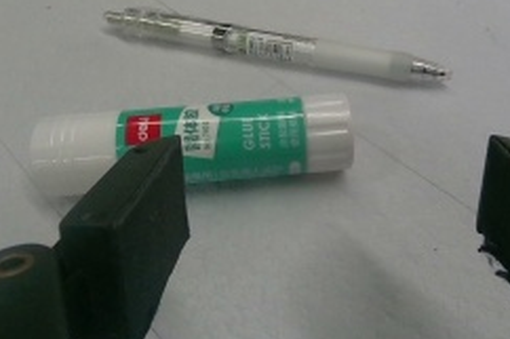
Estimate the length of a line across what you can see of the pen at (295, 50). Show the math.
Real size ≈ 15.0 cm
Edge pixels: (106, 18), (448, 76)
Apparent size = sqrt((448 - 106)^2 + (76 - 18)^2) = 347 px
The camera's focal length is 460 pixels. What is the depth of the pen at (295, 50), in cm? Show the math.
Distance from the camera = focal length * real size / apparent size = 460 * 15.0 / 347 = 19.9 cm
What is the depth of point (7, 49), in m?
0.200
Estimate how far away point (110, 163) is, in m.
0.136
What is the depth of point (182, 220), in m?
0.093
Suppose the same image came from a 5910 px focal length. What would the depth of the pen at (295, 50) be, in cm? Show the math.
Distance from the camera = focal length * real size / apparent size = 5910 * 15.0 / 347 = 255.5 cm
